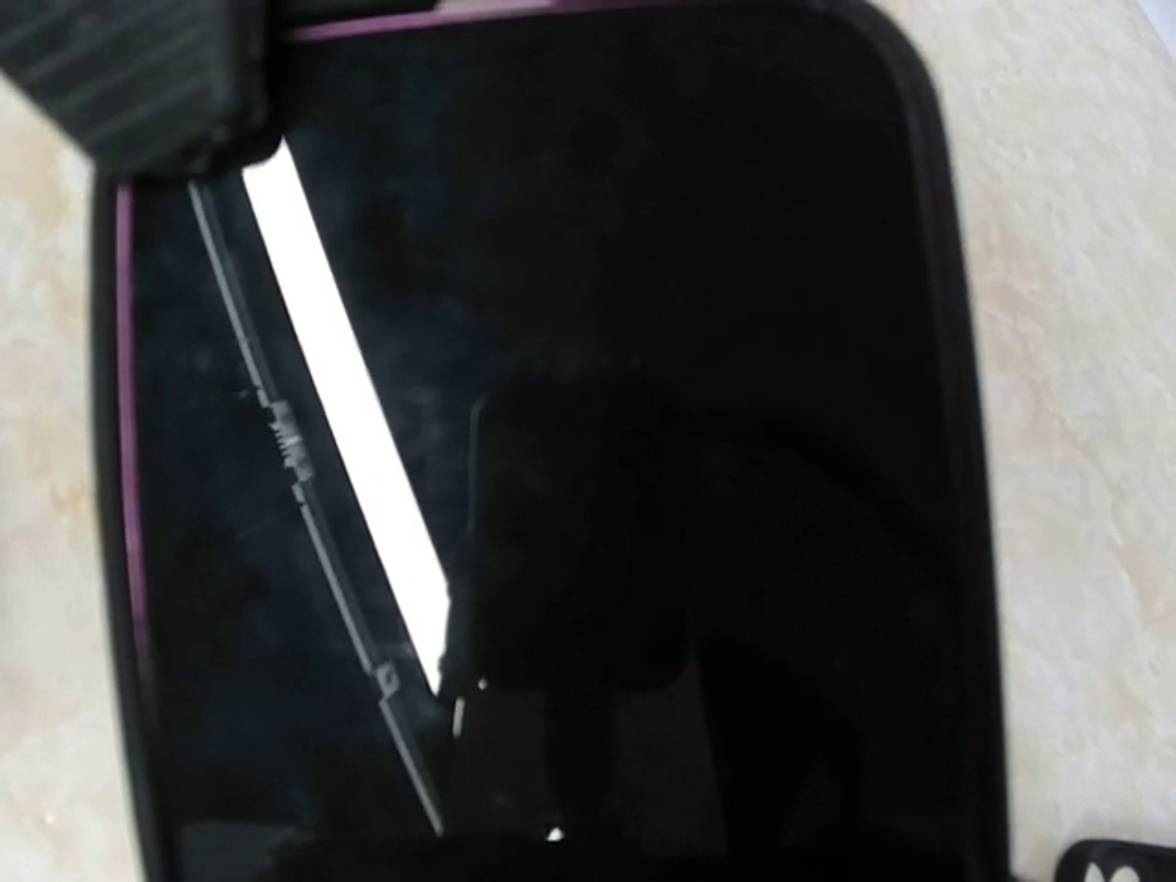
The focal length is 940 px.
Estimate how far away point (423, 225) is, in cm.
7.4
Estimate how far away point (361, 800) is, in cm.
7.3
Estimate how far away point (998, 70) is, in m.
0.366
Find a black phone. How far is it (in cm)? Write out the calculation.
Pixel: (541, 441)
Edge pixels: (100, 460), (982, 436)
Apparent size = sqrt((982 - 100)^2 + (460 - 436)^2) = 882 px
Actual size: about 7.2 cm
Depth = focal length * actual size / apparent size = 940 * 7.2 / 882 = 7.7 cm
